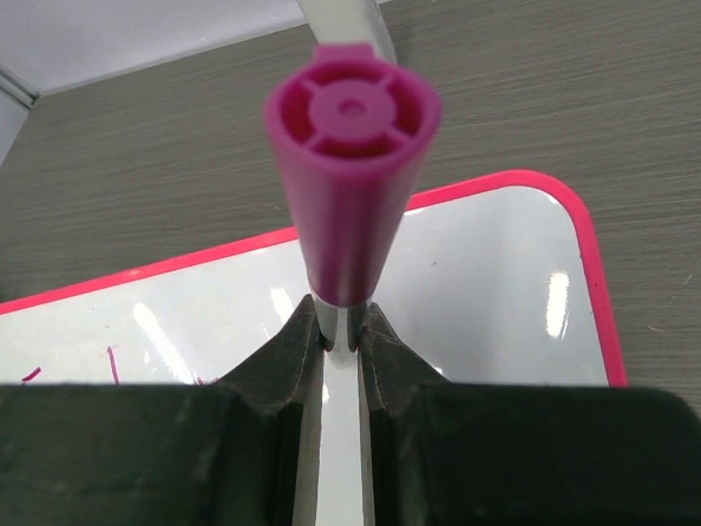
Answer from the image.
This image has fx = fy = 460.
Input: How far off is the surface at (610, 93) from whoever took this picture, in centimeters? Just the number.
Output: 35.8
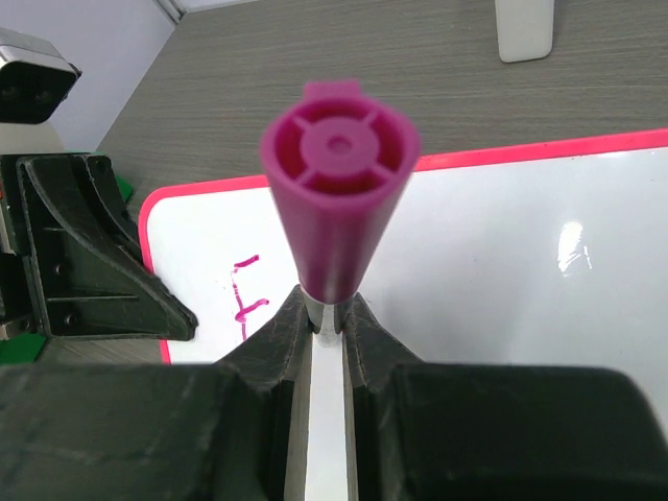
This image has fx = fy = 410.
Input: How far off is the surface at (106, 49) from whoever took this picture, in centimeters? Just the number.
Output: 69.8
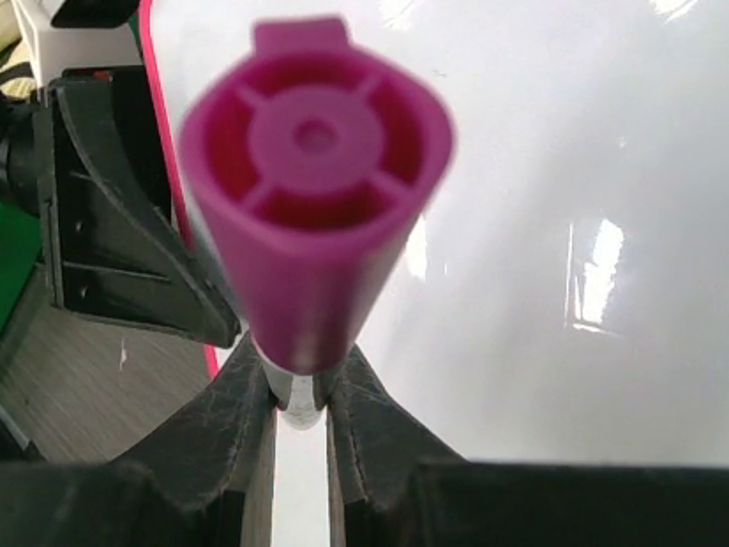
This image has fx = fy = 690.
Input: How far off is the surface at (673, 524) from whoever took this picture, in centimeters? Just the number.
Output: 3.4
